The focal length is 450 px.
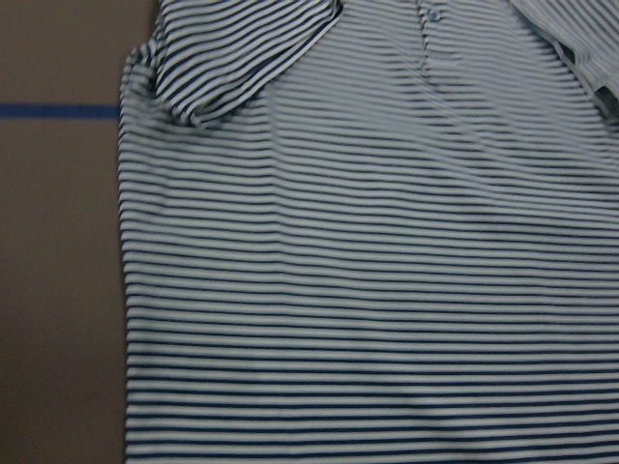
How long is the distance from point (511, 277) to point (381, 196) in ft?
0.388

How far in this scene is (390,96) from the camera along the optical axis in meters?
0.380

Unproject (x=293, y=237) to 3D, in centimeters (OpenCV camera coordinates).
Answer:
(-1.1, 0.2, 31.0)

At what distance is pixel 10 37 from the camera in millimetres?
288

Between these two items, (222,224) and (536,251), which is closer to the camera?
(222,224)

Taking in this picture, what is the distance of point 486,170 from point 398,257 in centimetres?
12.3

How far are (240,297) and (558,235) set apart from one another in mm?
263

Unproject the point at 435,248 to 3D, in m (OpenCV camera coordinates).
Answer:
(0.094, 0.011, 0.336)

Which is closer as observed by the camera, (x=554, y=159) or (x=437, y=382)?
(x=437, y=382)

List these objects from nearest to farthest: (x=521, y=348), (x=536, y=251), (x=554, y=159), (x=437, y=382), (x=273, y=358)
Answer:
(x=273, y=358)
(x=437, y=382)
(x=521, y=348)
(x=536, y=251)
(x=554, y=159)

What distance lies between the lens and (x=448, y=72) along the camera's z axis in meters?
0.405

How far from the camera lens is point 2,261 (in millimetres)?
257

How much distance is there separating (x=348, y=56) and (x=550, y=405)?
310 mm

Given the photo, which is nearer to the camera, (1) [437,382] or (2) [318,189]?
(1) [437,382]

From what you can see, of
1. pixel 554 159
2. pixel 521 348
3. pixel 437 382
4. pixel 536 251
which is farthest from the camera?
pixel 554 159

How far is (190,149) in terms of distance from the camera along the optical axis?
0.317 m

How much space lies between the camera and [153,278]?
10.84 inches

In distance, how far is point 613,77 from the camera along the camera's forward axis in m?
0.417

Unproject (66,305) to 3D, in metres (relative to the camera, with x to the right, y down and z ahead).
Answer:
(-0.141, 0.041, 0.260)

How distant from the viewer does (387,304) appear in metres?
0.311

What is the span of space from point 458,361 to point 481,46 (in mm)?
294

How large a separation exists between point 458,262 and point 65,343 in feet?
0.878

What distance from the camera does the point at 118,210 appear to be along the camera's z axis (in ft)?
0.921
